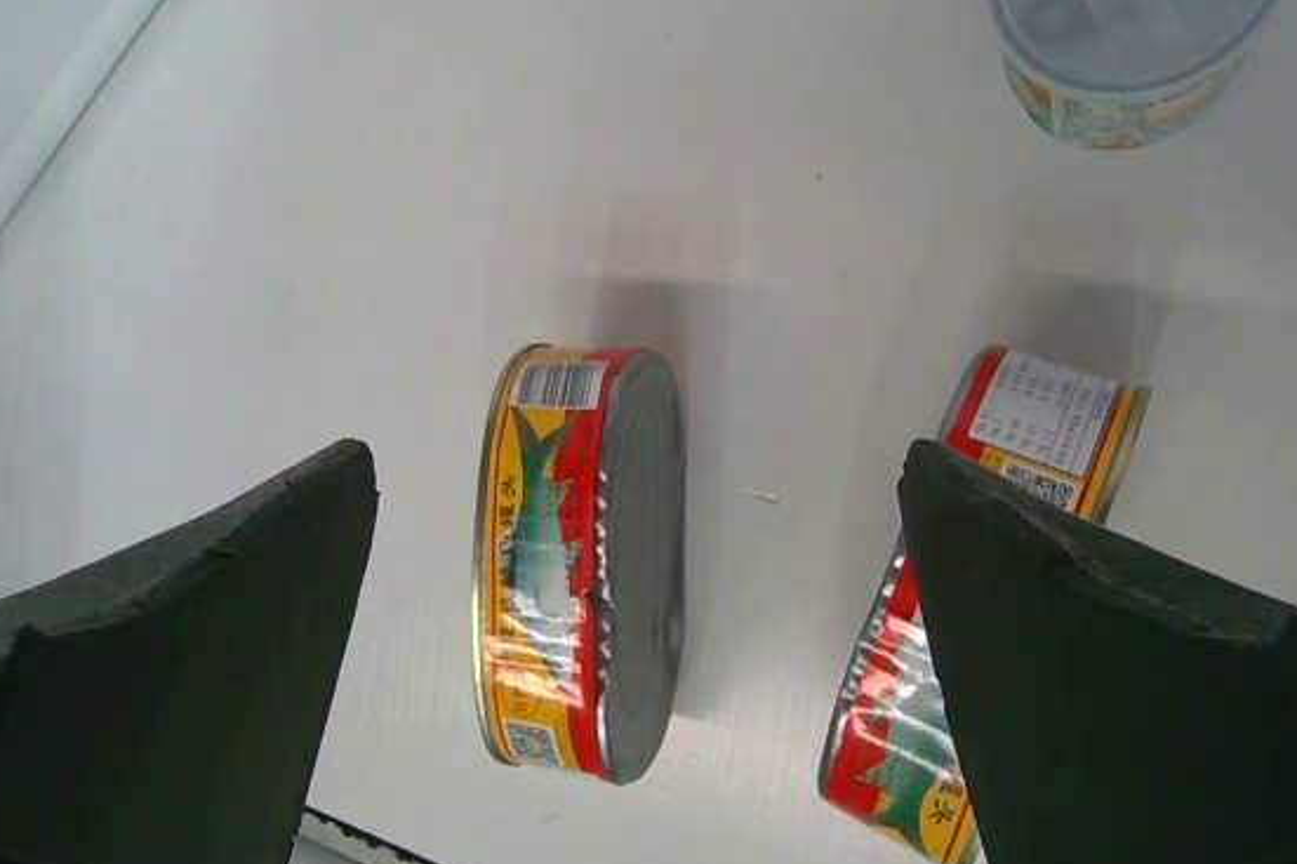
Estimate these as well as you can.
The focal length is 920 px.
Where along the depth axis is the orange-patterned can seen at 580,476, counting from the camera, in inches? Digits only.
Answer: 11.1
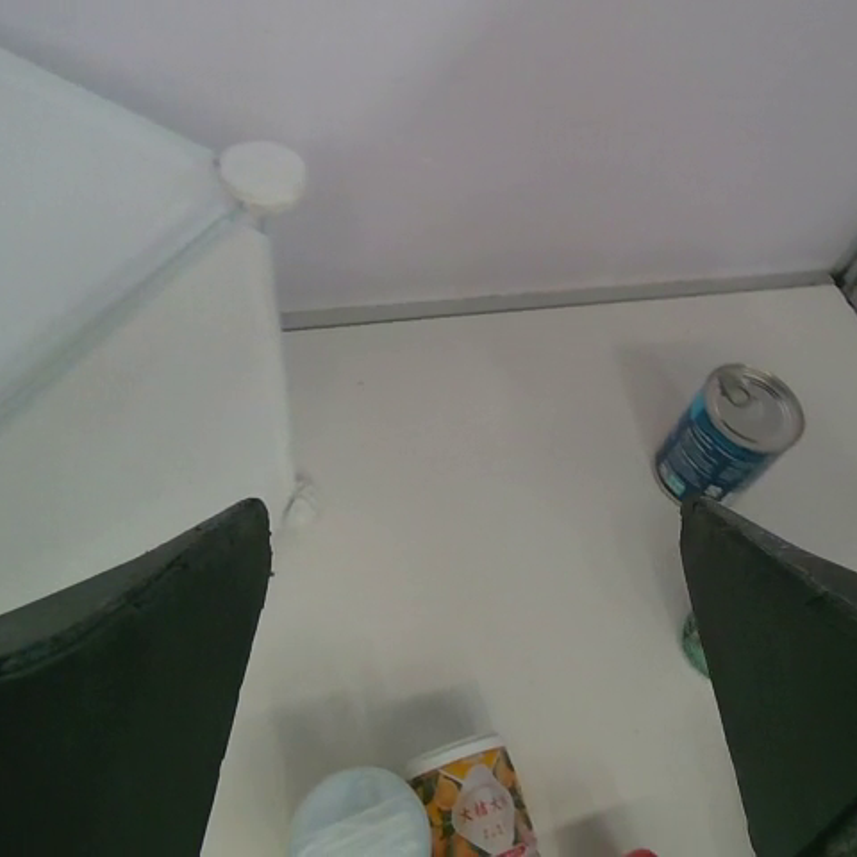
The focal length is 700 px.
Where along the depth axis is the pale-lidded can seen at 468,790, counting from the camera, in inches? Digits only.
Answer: 16.0
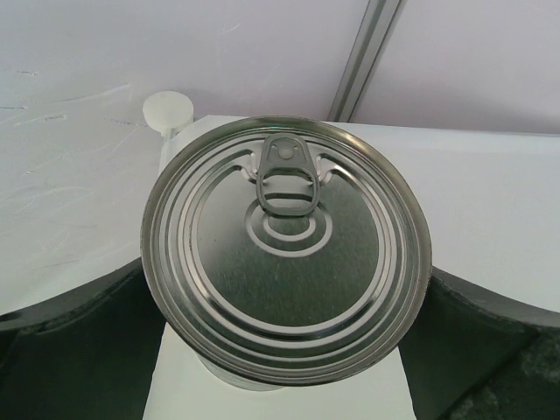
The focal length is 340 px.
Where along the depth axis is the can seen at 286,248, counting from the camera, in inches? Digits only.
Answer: 3.8
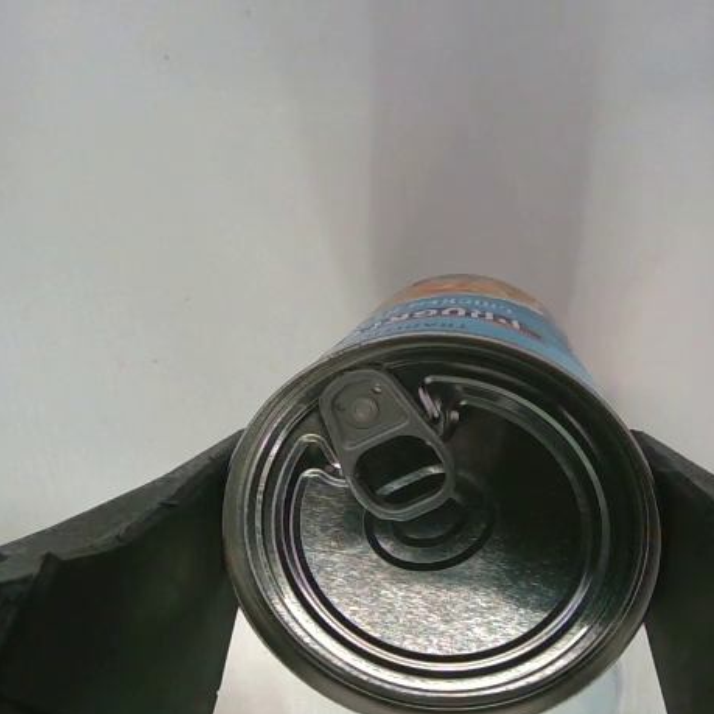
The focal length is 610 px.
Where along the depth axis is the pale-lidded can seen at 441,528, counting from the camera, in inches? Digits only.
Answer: 4.8
